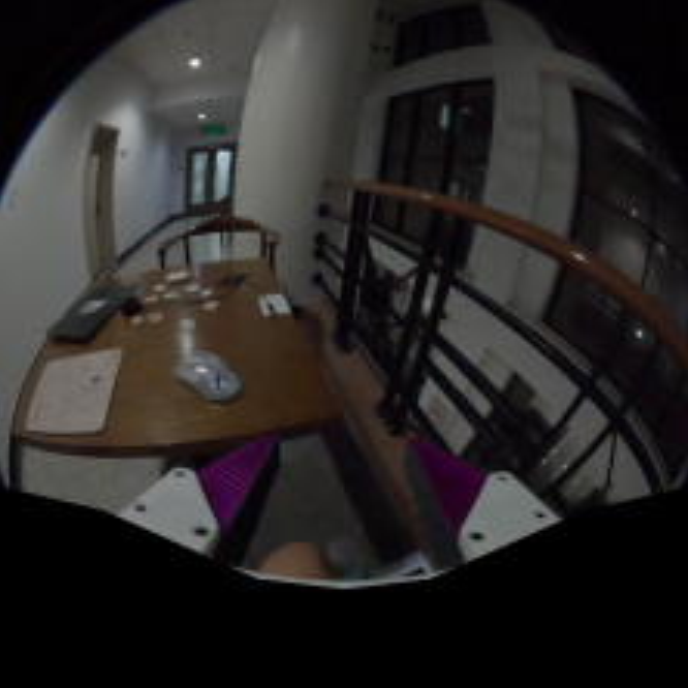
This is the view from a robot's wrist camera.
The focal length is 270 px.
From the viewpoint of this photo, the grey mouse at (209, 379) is 36 centimetres away.
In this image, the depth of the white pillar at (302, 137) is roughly 128 centimetres.
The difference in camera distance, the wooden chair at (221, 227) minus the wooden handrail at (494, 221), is 89 centimetres.
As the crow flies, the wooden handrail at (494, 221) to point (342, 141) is 149 centimetres.
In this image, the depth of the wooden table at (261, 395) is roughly 38 centimetres.
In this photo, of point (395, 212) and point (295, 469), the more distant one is point (395, 212).
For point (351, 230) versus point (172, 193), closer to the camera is point (351, 230).
